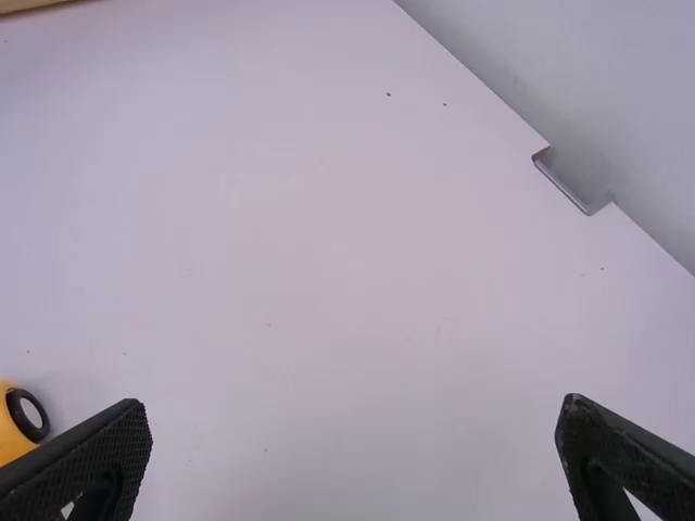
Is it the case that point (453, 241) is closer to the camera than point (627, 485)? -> no
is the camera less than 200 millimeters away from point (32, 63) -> no
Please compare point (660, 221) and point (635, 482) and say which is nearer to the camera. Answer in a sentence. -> Point (635, 482) sits closer.
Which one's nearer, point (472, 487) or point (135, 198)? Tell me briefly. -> Closer: point (472, 487)
